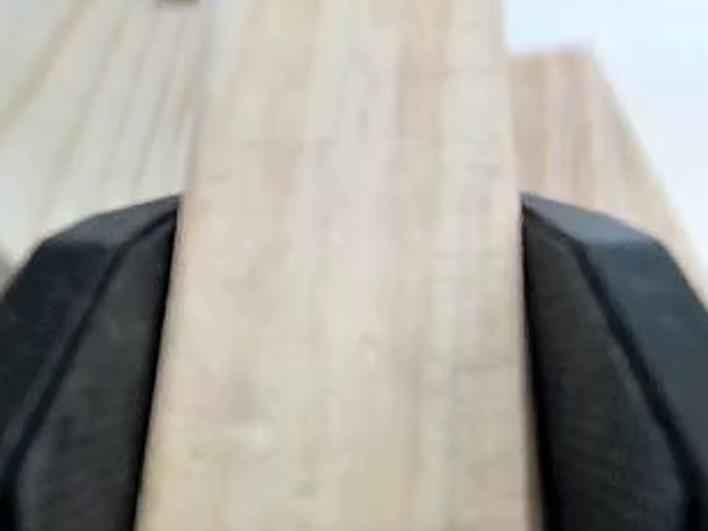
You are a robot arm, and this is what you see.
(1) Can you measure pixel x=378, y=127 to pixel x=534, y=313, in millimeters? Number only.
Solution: 30
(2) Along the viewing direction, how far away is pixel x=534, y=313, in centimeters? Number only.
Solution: 8
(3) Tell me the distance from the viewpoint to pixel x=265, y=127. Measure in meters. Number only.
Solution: 0.09
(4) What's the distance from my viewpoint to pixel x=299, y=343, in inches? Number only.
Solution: 3
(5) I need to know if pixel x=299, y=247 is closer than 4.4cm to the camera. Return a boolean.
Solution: false
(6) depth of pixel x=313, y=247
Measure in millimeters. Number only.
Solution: 83
